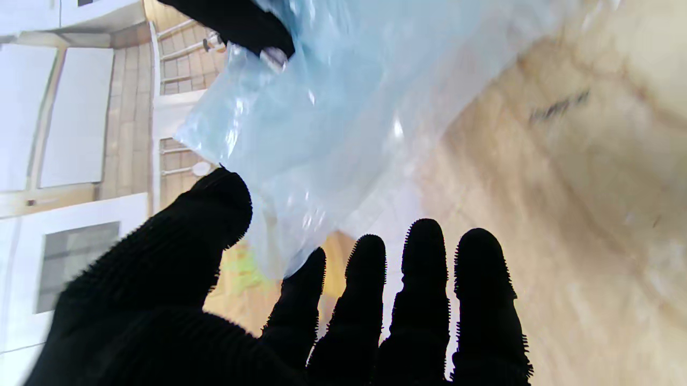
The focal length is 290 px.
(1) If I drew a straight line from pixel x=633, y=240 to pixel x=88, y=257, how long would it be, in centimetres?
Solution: They're about 62.9 centimetres apart.
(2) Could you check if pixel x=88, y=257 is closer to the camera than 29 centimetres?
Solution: no
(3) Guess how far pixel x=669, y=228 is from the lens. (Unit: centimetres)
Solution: I'd estimate 11.1 centimetres.
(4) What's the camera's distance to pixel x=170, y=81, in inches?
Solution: The camera is 24.4 inches from pixel x=170, y=81.
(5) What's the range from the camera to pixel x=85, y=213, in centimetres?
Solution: It's 49.4 centimetres away.
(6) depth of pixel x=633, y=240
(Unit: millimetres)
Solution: Roughly 127 millimetres.
